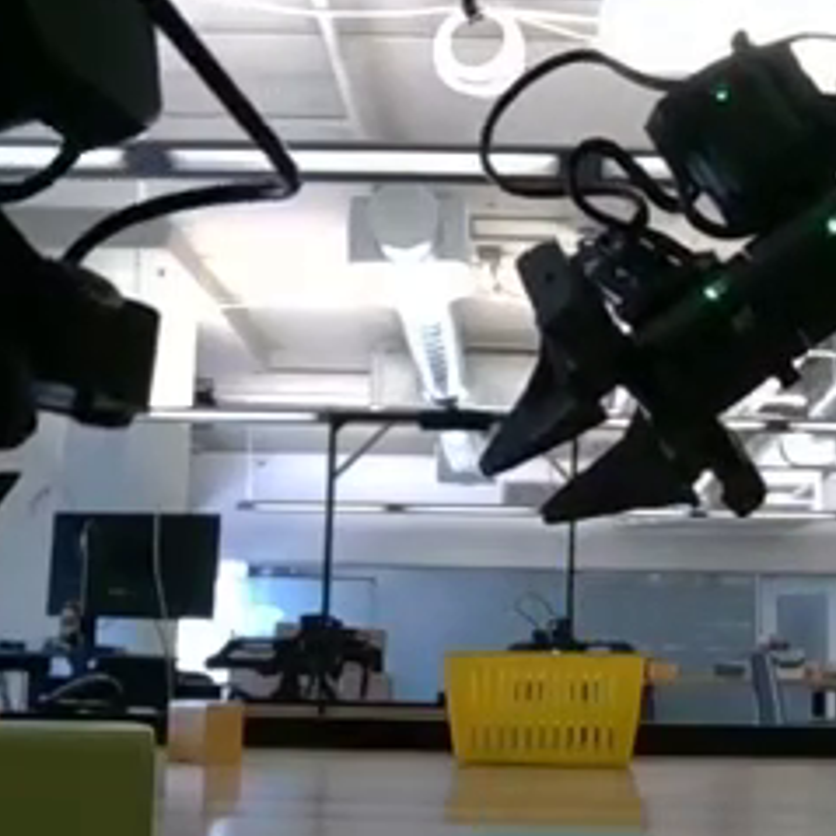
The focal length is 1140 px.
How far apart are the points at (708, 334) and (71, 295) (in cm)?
28.4
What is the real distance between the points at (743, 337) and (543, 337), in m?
0.093
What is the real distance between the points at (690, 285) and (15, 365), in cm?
35.0
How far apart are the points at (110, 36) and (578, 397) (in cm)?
26.0
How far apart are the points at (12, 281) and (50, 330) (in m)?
0.016
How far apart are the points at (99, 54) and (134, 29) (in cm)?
2.2
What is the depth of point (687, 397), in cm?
52.0
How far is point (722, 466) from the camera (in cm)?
60.1
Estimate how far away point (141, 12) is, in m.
0.293
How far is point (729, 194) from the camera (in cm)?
51.8
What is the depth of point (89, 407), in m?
0.353
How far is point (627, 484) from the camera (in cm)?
57.5
